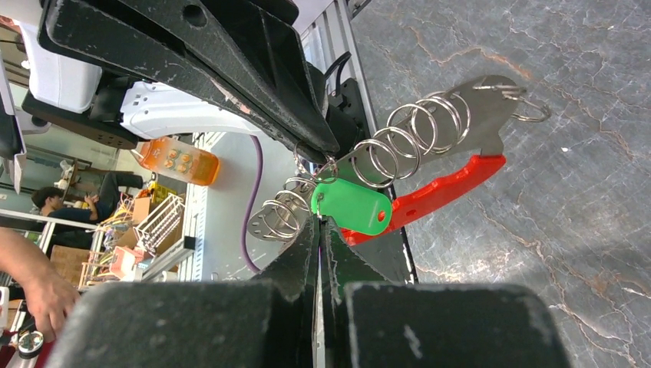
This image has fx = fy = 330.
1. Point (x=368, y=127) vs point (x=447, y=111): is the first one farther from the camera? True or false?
true
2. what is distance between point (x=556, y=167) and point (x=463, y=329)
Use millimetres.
Best guess: 296 mm.
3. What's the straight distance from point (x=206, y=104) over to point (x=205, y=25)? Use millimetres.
Around 266 mm.
